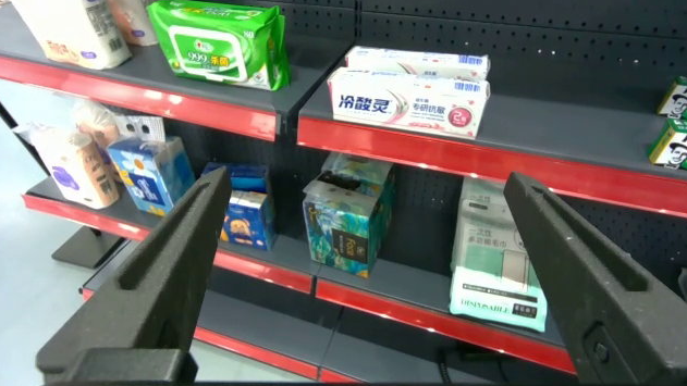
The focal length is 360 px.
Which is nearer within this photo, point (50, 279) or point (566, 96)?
point (566, 96)

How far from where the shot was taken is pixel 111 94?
0.547 meters

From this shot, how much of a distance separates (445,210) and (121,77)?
2.245 ft

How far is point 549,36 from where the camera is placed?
563mm

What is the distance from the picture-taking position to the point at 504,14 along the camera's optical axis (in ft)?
1.857

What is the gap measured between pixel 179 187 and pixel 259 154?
193 mm

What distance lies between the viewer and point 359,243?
645 mm

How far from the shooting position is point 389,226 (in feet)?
2.644

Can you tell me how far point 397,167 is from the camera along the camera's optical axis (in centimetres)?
81.5

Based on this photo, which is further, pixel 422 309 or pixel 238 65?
pixel 422 309

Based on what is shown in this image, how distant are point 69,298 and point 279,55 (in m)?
1.141

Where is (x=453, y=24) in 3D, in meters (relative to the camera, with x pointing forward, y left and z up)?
(0.595, -0.183, 0.280)

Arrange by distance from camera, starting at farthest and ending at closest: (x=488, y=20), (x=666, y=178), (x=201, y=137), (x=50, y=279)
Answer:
1. (x=50, y=279)
2. (x=201, y=137)
3. (x=488, y=20)
4. (x=666, y=178)

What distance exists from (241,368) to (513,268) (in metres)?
0.756

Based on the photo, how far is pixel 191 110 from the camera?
1.667ft

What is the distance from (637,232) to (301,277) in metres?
0.697

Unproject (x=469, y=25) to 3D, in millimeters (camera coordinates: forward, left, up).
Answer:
(589, -208, 276)

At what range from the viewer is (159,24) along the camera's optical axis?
48.7cm

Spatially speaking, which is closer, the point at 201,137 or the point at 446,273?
the point at 446,273

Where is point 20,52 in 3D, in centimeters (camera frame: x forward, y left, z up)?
(60.0, 54.2, 23.6)

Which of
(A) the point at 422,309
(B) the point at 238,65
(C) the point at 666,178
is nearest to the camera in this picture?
(C) the point at 666,178

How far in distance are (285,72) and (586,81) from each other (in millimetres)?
452

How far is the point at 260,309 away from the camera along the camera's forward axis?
98.7cm
